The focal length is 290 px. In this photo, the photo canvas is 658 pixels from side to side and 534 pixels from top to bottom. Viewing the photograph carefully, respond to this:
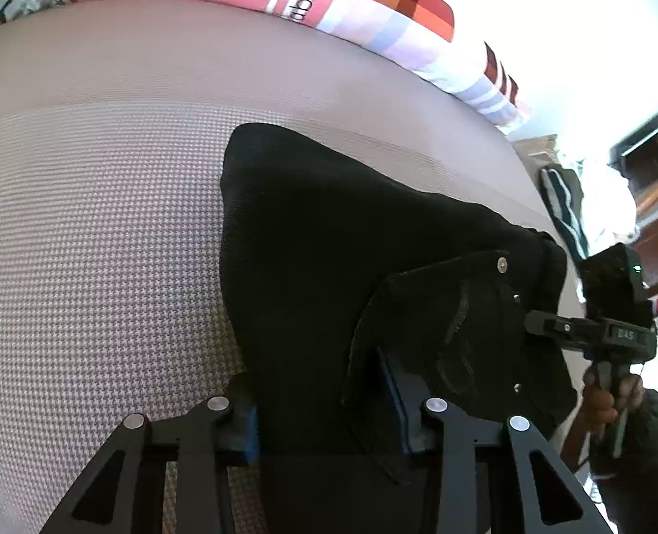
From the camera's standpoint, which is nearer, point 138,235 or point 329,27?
point 138,235

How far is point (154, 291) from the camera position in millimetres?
112

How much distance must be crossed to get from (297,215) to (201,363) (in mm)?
75

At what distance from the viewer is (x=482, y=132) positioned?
0.470 m

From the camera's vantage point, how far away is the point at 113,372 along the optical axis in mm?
89

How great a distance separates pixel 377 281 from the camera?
12.2cm

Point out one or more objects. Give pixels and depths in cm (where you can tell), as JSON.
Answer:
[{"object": "back pocket", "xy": [446, 326]}, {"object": "grey woven bed cover", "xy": [90, 219], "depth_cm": 10.5}, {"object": "black pants", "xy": [325, 256], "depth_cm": 11.6}]

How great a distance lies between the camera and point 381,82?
0.315 meters

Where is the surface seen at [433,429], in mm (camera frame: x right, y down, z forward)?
(30, 47, 70)

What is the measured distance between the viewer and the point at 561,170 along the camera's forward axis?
2.215ft

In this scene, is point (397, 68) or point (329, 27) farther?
point (397, 68)

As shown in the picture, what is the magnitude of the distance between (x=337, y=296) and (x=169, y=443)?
81 millimetres

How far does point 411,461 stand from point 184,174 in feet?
0.541

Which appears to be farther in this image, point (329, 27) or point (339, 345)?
point (329, 27)

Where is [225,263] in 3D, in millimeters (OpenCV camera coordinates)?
(-41, -1, 110)

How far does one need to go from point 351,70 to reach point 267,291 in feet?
1.017

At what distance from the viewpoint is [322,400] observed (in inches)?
4.03

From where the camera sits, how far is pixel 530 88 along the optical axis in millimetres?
519
